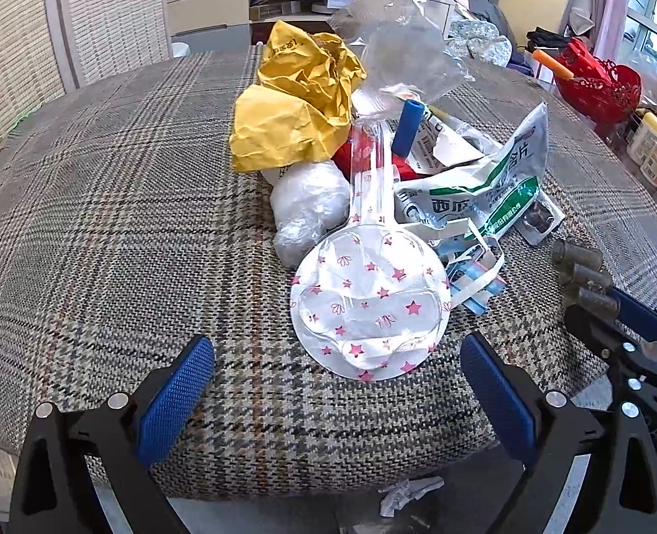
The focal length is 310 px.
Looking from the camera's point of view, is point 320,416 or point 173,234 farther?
point 173,234

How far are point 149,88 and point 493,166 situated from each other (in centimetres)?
39.3

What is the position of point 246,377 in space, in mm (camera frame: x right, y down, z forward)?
(-35, 47, 122)

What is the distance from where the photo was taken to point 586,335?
0.395 feet

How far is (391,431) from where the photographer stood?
11.1cm

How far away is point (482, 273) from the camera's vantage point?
0.122 metres

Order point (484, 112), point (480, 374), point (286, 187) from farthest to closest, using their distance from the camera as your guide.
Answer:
point (484, 112), point (286, 187), point (480, 374)

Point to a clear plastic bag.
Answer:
(399, 50)

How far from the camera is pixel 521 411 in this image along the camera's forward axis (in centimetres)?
6.3

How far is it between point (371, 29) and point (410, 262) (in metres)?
0.142

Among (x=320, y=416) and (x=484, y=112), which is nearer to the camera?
(x=320, y=416)

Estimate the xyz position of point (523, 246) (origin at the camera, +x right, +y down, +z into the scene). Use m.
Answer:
(0.129, -0.012, 0.173)

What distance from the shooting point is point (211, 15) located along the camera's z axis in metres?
0.947

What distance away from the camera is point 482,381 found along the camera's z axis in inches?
3.55

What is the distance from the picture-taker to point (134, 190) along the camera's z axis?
183mm

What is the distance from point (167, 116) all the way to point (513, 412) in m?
0.333

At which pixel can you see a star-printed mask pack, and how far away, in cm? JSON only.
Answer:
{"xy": [369, 298], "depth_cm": 12.5}

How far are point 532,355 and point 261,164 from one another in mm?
167

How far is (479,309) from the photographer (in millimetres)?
126
